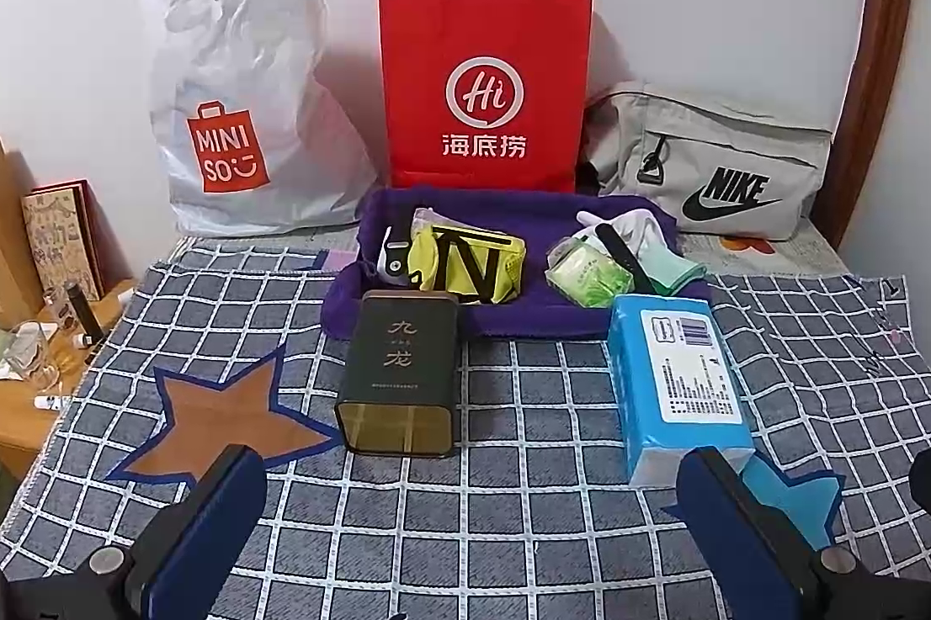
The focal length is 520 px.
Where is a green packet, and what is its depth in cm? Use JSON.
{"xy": [586, 278], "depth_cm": 48.7}
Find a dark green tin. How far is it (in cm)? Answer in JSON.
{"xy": [401, 374], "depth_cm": 34.9}
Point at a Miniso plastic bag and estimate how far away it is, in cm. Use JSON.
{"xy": [245, 101], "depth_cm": 44.6}
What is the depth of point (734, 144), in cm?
56.2
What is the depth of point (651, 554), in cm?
30.7
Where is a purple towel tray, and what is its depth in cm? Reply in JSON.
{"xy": [341, 310], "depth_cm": 44.5}
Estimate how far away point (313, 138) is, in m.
0.500
